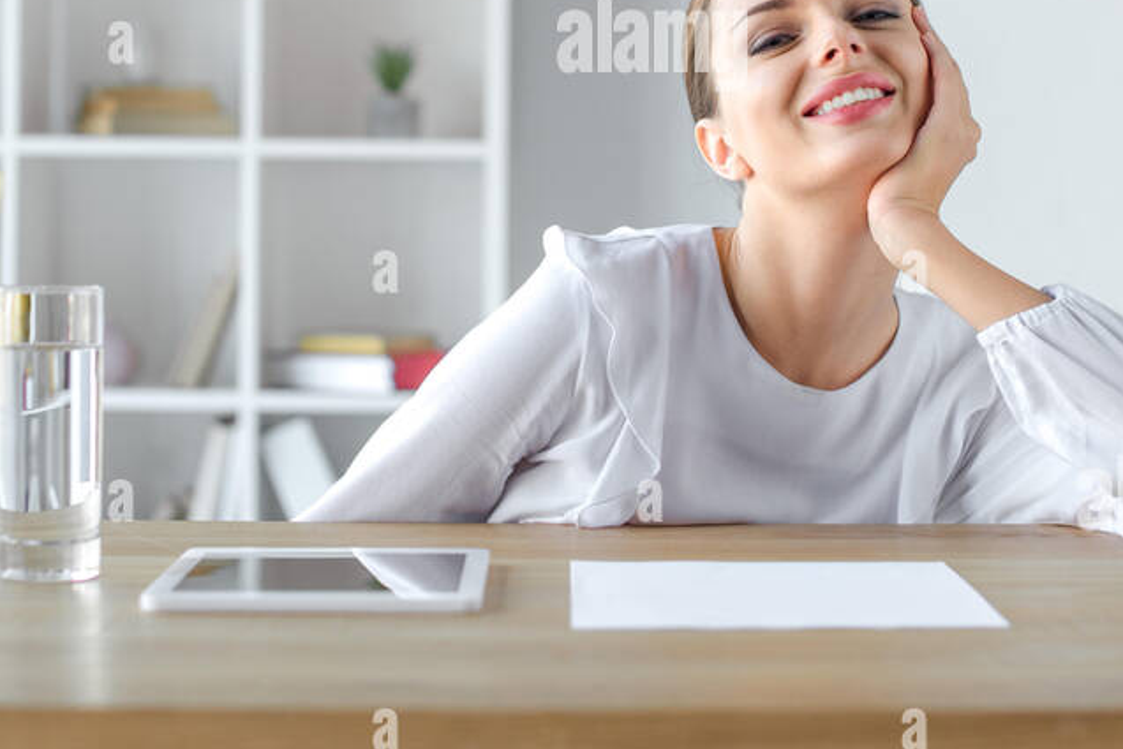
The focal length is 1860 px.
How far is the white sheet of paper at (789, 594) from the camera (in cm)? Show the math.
Edge pixels: (569, 594), (984, 597)
Actual span ≈ 23.9 cm
Span in the image = √((984 − 569)² + (597 − 594)²) = 415 px
Depth = focal length × actual span ÷ span in the image = 1860 × 23.9 ÷ 415 = 107.1 cm
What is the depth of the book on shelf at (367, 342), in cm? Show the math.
Edge pixels: (295, 344), (441, 346)
Actual span ≈ 23.4 cm
Span in the image = √((441 − 295)² + (346 − 344)²) = 146 px
Depth = focal length × actual span ÷ span in the image = 1860 × 23.4 ÷ 146 = 298.1 cm
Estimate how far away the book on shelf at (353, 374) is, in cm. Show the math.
Edge pixels: (281, 373), (433, 370)
Actual span ≈ 24.1 cm
Span in the image = √((433 − 281)² + (373 − 370)²) = 152 px
Depth = focal length × actual span ÷ span in the image = 1860 × 24.1 ÷ 152 = 294.9 cm
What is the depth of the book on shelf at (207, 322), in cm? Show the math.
Edge pixels: (233, 271), (185, 388)
Actual span ≈ 20.0 cm
Span in the image = √((233 − 185)² + (388 − 271)²) = 126 px
Depth = focal length × actual span ÷ span in the image = 1860 × 20.0 ÷ 126 = 295.2 cm
